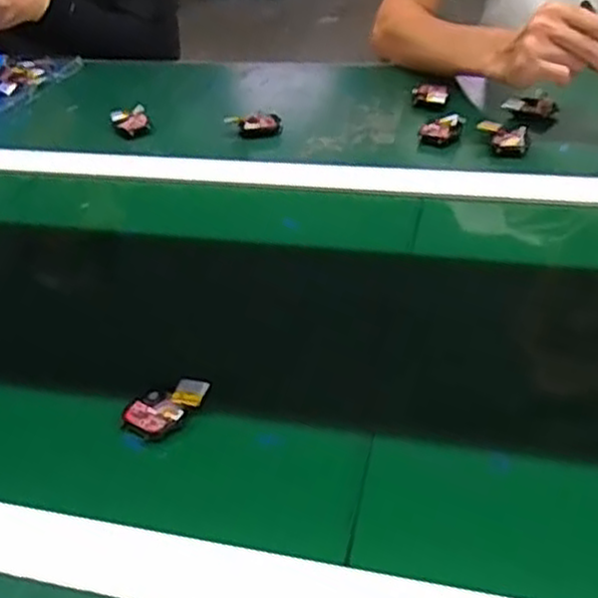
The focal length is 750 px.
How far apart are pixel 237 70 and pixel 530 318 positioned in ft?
1.67

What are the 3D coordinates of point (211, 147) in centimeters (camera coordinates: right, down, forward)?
(-9.6, -16.5, 81.2)

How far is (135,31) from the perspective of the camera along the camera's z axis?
1079mm

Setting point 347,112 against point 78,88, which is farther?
point 78,88

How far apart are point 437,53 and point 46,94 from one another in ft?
1.61

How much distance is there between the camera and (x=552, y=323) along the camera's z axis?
1012mm

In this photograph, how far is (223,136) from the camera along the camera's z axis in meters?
0.81

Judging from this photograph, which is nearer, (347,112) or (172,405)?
(172,405)

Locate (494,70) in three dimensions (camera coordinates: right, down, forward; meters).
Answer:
(0.206, -0.242, 0.795)

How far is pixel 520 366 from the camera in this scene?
1.05 metres

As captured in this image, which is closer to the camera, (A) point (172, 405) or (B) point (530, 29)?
(A) point (172, 405)

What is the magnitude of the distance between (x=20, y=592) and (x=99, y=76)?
74.6 centimetres

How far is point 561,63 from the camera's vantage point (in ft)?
2.33

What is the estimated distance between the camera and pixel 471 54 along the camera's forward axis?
80.7cm

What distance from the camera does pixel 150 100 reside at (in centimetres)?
85.2

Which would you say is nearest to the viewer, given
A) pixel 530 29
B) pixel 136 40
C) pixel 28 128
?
pixel 530 29

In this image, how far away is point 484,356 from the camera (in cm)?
109.1

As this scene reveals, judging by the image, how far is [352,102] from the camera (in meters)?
0.85

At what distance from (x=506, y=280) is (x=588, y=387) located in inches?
7.11

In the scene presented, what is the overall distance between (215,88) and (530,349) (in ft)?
1.80

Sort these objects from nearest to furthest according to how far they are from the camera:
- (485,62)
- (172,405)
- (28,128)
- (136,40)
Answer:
(172,405) → (485,62) → (28,128) → (136,40)

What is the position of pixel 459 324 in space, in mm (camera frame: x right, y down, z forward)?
(235, 37, 1111)

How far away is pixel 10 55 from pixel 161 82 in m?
0.24
